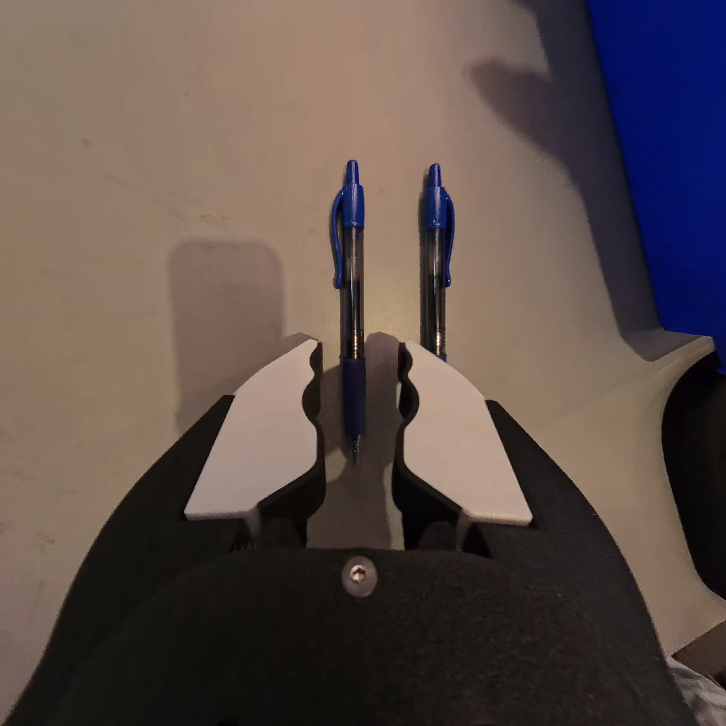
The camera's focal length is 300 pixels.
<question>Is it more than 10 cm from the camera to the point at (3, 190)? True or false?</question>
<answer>true</answer>
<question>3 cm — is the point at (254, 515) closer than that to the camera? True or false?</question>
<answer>false</answer>
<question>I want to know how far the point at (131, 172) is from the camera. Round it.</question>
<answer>13 cm</answer>
